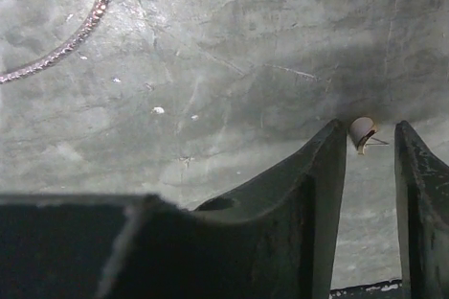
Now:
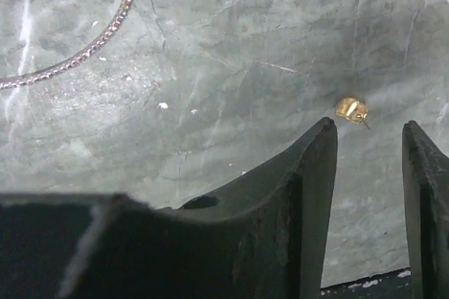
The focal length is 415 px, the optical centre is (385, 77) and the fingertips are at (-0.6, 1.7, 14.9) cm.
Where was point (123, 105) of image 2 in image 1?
[113, 109]
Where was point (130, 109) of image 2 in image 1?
[121, 113]
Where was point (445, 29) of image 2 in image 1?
out of view
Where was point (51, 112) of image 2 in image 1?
[30, 114]
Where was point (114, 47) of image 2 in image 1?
[95, 45]
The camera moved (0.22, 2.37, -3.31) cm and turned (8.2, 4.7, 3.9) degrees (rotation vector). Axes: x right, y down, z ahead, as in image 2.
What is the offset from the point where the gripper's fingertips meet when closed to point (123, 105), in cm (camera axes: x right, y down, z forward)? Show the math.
In image 1: (113, 109)
Lens distortion: small
Without the rotation = (113, 109) rotated by (-8.2, -4.7, -3.9) degrees = (59, 195)
Parallax in y = 195 - 105 = 90 px
Pixels from centre = 195 - 77 = 118 px
Depth = (focal length * move down - pixels from centre * move ahead) / parallax = (415 * 2.37 - 118 * (-3.31)) / 90 = (983.55 - (-390.58)) / 90 = 1374.13 / 90 = 15.3 cm
Right of the camera: about -9.8 cm
Down from the camera: about 1.1 cm
Offset = (right, down, depth) - fingertips = (-9.8, 1.1, 15.3) - (-0.6, 1.7, 14.9) = (-9.2, -0.6, 0.4) cm
If I closed now, would that point be between the fingertips? no
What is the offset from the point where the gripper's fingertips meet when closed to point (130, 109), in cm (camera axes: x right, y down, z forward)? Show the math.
In image 1: (121, 113)
Lens distortion: small
Without the rotation = (121, 113) rotated by (-8.2, -4.7, -3.9) degrees = (68, 199)
Parallax in y = 199 - 109 = 90 px
Pixels from centre = 199 - 77 = 122 px
Depth = (focal length * move down - pixels from centre * move ahead) / parallax = (415 * 2.37 - 122 * (-3.31)) / 90 = (983.55 - (-403.82)) / 90 = 1387.37 / 90 = 15.4 cm
Right of the camera = (x - centre x) * depth / focal length = (130 - 385) * 15.4 / 415 = -9.5 cm
Down from the camera = (y - centre y) * depth / focal length = (109 - 77) * 15.4 / 415 = 1.2 cm
Offset = (right, down, depth) - fingertips = (-9.5, 1.2, 15.4) - (-0.6, 1.7, 14.9) = (-8.9, -0.5, 0.5) cm
If I closed now, would that point be between the fingertips? no
